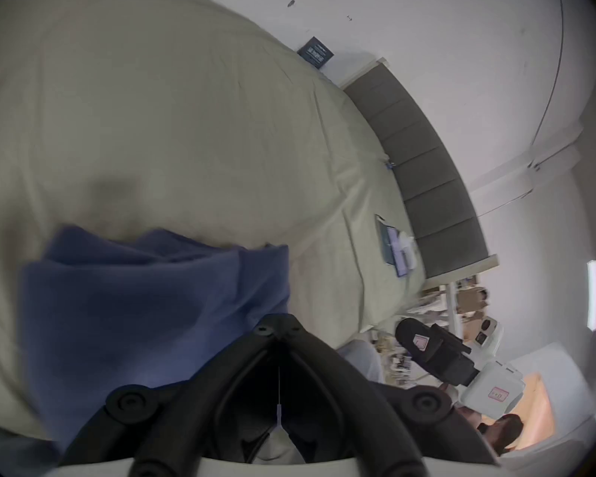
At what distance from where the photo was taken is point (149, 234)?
14.0 cm

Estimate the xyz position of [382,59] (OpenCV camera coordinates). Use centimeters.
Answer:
(56.3, -108.8, 94.1)

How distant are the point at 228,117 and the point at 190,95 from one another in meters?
0.064

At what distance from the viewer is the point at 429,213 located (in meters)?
0.733

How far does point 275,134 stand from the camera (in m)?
0.339

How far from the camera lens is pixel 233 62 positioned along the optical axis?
30.5cm

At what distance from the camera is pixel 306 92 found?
1.835 feet

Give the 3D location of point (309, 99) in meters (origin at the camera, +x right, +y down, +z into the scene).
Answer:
(0.044, -0.424, 0.558)

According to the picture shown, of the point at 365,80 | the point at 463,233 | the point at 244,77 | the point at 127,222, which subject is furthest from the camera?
the point at 365,80

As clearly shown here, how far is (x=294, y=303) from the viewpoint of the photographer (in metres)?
0.262

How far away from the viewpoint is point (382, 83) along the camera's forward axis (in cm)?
84.1

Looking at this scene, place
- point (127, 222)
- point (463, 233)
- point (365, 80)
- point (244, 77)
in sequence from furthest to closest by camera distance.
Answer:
point (365, 80)
point (463, 233)
point (244, 77)
point (127, 222)

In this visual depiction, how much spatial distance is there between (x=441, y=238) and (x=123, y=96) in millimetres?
937

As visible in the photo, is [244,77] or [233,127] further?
[244,77]

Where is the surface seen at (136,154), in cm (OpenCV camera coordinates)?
(-14.3, -7.3, 14.2)

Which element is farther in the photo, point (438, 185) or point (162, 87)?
point (438, 185)

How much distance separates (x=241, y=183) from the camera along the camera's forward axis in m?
0.242

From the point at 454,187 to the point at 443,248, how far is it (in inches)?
9.44

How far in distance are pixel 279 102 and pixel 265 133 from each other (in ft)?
0.478

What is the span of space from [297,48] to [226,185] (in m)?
1.134

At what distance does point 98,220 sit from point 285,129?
35.3 centimetres

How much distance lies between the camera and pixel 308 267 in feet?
1.016

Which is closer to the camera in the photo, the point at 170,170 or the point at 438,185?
the point at 170,170
